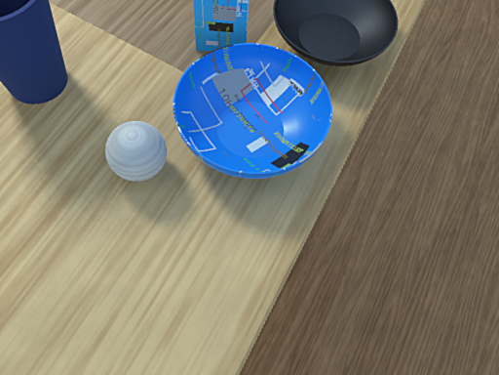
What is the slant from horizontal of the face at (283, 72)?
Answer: approximately 50 deg
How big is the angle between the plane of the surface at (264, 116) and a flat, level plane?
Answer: approximately 0 deg
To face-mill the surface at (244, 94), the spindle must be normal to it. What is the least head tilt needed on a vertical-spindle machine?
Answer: approximately 26 deg
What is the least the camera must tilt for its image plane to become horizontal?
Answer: approximately 27 deg
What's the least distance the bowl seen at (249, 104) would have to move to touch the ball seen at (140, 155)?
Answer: approximately 0.5 inches
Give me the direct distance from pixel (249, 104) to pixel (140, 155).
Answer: approximately 4.3 inches
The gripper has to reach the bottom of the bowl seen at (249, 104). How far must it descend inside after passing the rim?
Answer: approximately 1.3 inches
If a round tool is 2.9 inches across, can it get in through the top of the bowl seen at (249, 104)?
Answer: yes
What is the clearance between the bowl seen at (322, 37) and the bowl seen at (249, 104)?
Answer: approximately 0.4 inches
